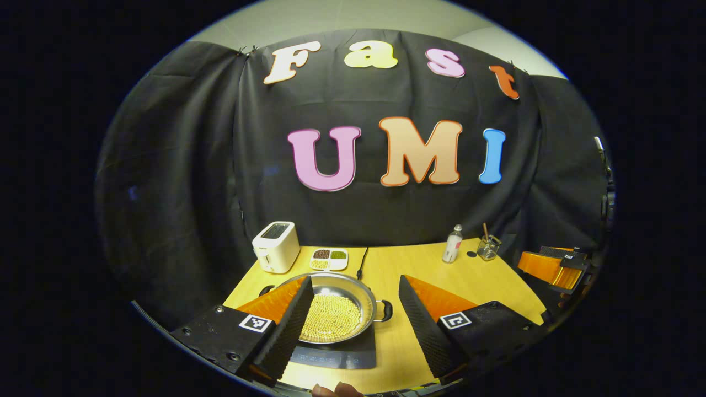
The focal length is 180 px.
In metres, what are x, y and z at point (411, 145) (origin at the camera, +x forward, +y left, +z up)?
(0.600, -0.217, 0.237)

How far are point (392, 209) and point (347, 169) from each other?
0.264 meters

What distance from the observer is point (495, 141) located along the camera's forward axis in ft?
1.793

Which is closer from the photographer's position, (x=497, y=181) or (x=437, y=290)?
(x=437, y=290)

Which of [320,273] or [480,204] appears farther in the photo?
[480,204]

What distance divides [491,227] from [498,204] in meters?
0.155

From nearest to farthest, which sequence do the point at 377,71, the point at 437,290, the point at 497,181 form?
the point at 437,290 < the point at 377,71 < the point at 497,181

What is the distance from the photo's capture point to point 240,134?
628 millimetres

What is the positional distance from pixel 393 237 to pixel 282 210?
1.719 ft

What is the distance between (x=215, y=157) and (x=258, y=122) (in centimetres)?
26.0

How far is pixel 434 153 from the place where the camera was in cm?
60.3

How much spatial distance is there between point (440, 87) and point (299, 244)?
1.043 meters

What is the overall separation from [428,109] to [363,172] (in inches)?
15.57

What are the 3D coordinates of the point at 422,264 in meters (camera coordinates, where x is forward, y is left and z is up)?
(0.643, -0.285, -0.292)

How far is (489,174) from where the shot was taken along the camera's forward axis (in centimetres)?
61.9

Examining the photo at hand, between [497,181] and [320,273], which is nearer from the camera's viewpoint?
[320,273]

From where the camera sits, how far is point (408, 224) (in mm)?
747

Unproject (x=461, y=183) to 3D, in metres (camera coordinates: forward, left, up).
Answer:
(0.655, -0.466, 0.088)

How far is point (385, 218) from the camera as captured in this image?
2.420 feet

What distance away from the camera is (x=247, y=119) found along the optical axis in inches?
24.06

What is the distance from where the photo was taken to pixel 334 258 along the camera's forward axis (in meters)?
0.696

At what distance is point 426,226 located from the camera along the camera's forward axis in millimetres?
750

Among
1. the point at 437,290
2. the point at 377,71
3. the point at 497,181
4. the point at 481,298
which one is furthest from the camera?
the point at 497,181
